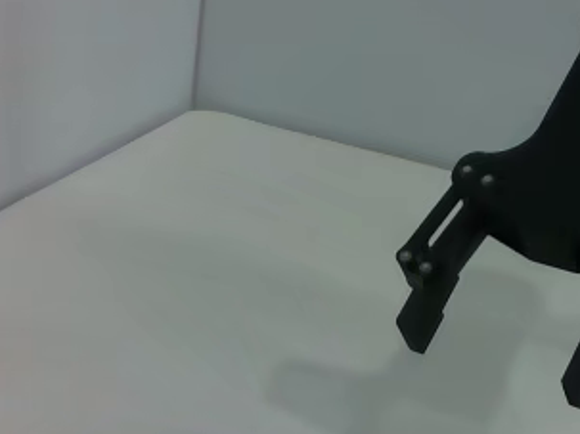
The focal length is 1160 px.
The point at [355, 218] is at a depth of 820 millimetres.
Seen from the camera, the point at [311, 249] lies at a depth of 762 millimetres.
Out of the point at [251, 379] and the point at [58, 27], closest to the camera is the point at [251, 379].
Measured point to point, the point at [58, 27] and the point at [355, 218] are 236 millimetres apart.
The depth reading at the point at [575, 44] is 860 millimetres.
